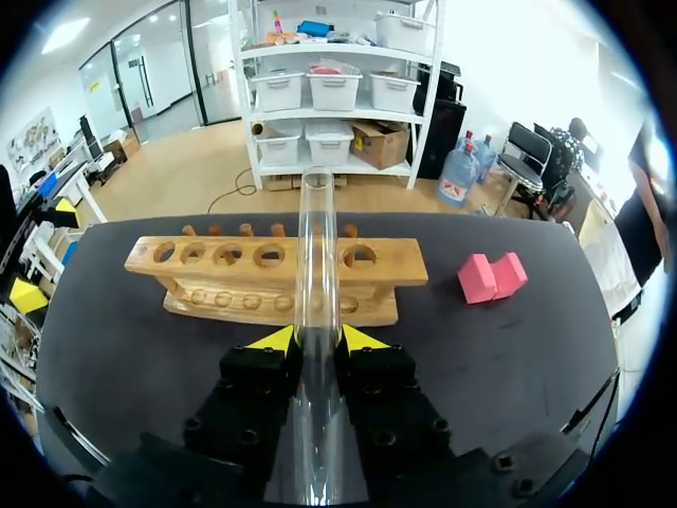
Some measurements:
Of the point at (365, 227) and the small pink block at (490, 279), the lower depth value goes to the small pink block at (490, 279).
